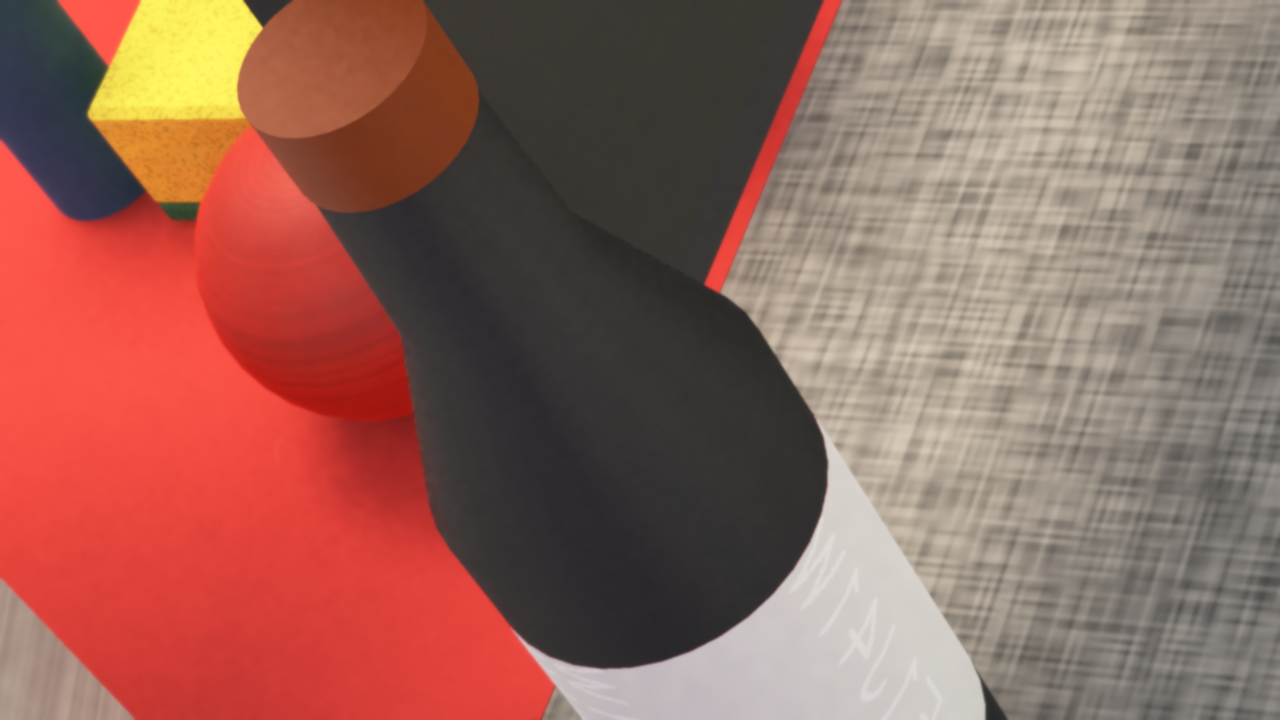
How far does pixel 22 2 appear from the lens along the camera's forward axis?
0.863 m

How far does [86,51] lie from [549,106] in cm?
26.0

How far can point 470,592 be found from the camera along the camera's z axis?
0.791 metres

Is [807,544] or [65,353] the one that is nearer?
[807,544]

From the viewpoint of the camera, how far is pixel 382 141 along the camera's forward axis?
0.539m

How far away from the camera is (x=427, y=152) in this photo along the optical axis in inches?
21.41

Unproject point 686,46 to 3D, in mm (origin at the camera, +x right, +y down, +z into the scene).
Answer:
(8, -56, 688)

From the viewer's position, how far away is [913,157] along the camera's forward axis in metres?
0.814

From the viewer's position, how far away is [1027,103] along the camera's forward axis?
0.810 m

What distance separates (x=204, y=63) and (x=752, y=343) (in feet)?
0.949

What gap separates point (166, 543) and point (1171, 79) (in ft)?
0.773

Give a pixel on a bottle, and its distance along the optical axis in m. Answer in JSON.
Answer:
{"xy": [595, 411], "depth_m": 0.579}

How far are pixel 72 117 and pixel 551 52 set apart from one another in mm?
259

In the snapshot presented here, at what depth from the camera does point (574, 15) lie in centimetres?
65.6

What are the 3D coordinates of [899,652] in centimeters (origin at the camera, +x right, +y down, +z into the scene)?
(4.3, 4.8, 63.9)

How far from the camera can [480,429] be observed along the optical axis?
22.88 inches

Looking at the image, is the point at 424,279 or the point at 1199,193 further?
the point at 1199,193

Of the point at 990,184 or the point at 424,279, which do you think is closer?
the point at 424,279
